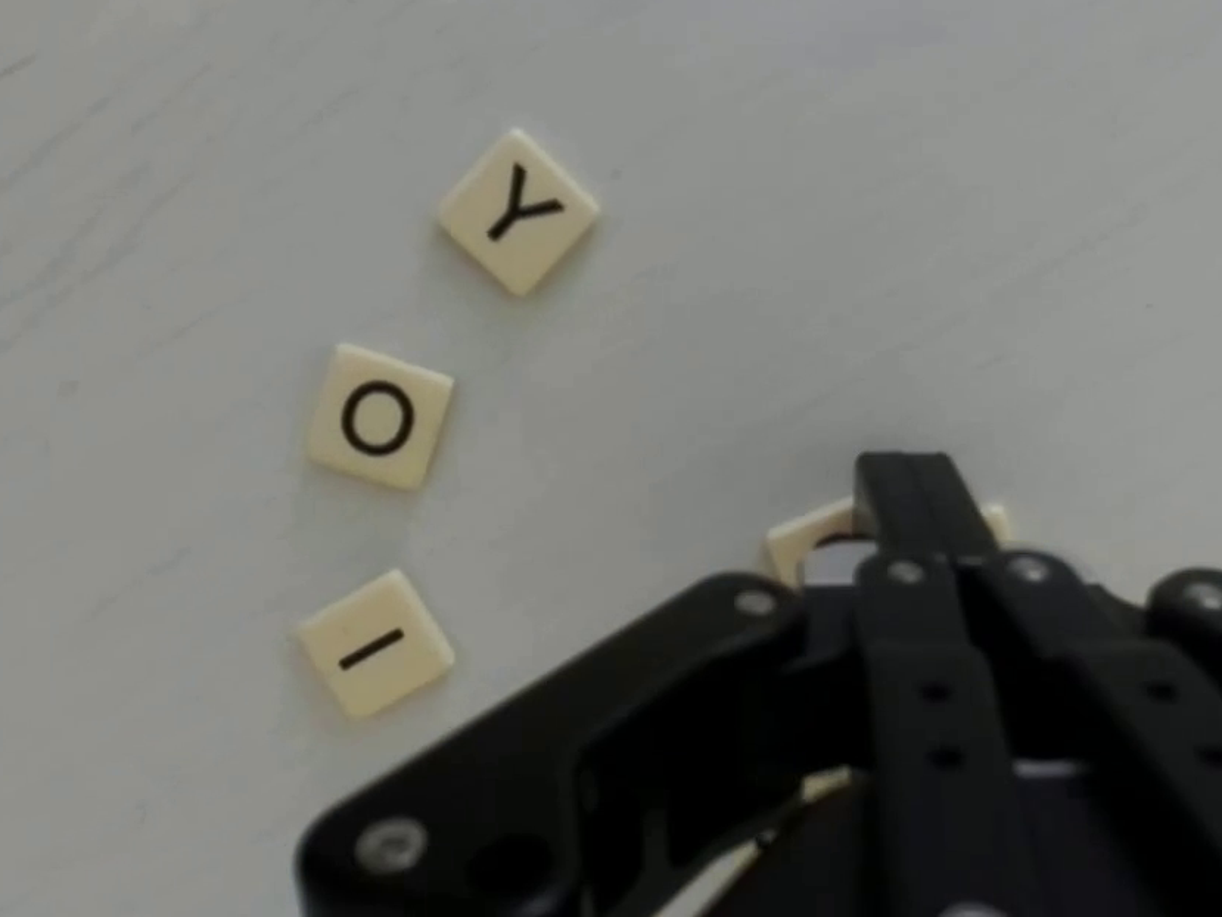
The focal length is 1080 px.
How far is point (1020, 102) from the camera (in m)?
0.172
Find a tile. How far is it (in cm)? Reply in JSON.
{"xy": [516, 214], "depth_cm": 16.4}
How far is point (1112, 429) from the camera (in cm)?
18.1
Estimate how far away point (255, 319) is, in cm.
16.6
